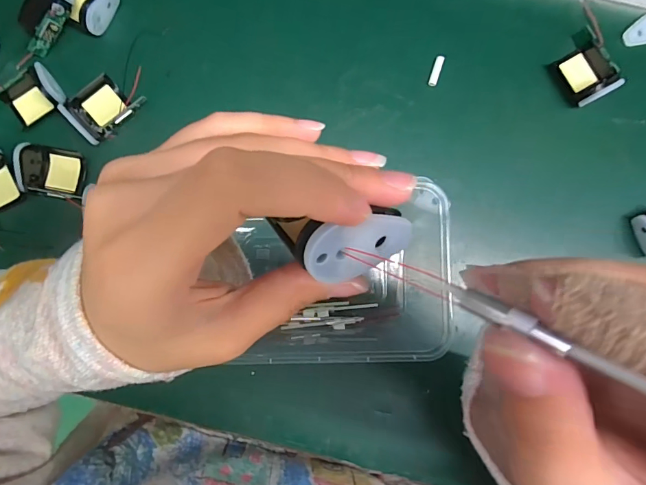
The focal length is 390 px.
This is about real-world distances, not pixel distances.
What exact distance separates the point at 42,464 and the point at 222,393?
11.6cm

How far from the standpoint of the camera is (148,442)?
0.885ft

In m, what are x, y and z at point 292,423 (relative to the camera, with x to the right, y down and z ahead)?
(-0.024, 0.136, 0.295)

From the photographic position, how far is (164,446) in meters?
0.272

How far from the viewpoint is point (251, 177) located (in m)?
0.083

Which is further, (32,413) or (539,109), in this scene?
(539,109)

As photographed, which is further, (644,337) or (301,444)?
(301,444)

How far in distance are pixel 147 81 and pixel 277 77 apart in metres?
0.101

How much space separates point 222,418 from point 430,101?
291 millimetres

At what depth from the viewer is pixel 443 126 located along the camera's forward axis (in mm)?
314

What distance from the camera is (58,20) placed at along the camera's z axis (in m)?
0.284

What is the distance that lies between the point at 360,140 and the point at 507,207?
124mm

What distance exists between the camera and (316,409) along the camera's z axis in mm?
294

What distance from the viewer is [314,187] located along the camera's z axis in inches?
3.64

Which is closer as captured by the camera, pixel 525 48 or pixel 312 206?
pixel 312 206

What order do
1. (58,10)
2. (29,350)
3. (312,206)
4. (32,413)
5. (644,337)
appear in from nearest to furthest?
(644,337) → (312,206) → (29,350) → (32,413) → (58,10)

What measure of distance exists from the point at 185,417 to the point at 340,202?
0.261 metres

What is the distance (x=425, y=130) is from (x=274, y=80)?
0.125 meters

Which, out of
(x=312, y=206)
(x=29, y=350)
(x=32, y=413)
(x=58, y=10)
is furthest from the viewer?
(x=58, y=10)

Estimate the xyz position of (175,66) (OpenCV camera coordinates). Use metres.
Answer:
(-0.118, -0.139, 0.306)

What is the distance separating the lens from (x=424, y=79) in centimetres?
31.2

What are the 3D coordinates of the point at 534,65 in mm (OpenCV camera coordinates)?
(164, -138, 318)

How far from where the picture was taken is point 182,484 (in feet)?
0.772
